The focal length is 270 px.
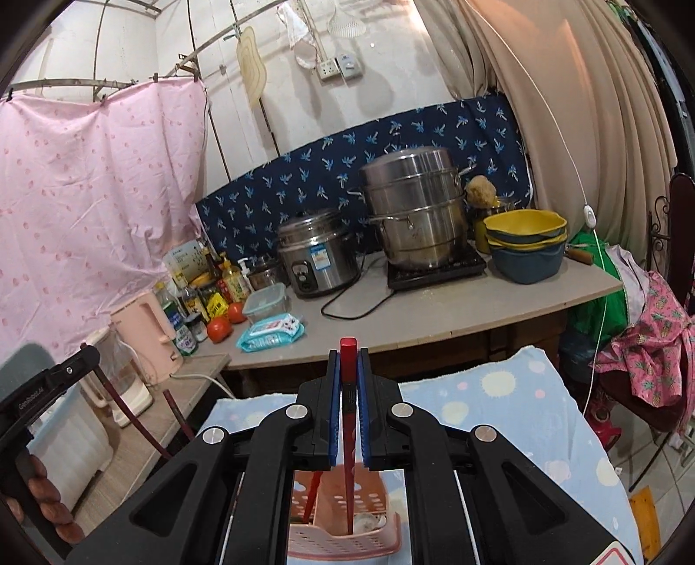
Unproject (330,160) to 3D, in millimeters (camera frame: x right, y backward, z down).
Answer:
(-73, -947, -505)

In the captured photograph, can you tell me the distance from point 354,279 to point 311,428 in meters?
0.848

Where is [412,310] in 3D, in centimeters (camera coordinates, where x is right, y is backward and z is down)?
(15.4, -64.1, 4.5)

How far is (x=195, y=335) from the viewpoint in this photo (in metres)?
0.828

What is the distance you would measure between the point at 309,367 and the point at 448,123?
38.05 inches

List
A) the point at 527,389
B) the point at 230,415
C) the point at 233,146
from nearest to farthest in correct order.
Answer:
the point at 527,389, the point at 230,415, the point at 233,146

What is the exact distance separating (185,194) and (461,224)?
113.1cm

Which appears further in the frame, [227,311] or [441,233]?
[227,311]

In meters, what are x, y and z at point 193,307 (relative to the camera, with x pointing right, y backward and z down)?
(-0.594, -0.901, 0.060)

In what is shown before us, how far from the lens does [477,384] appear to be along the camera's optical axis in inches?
15.64

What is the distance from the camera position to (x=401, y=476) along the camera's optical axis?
0.294 m

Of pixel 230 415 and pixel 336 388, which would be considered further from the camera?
pixel 230 415

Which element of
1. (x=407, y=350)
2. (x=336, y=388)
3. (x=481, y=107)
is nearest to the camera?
(x=336, y=388)

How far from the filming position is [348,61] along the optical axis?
821 mm

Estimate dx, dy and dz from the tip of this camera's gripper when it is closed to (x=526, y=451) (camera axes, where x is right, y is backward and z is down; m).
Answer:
(0.234, -0.123, 0.175)

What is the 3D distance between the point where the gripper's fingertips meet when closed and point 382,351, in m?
0.498

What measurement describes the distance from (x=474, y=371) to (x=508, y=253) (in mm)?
309

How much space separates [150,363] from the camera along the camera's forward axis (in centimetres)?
57.7

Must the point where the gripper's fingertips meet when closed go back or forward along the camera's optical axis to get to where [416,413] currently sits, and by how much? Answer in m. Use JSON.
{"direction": "back", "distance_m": 0.055}

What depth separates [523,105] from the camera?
61.8cm

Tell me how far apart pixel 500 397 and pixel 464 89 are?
1.098m

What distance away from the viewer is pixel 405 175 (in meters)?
0.615

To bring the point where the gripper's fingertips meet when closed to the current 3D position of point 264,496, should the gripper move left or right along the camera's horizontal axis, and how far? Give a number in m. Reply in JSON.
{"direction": "left", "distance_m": 0.020}

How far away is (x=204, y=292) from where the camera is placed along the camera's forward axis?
0.962 m

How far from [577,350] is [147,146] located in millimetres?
1760

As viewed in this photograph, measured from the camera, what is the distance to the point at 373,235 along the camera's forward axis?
43.16 inches

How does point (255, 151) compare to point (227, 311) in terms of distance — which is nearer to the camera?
point (227, 311)
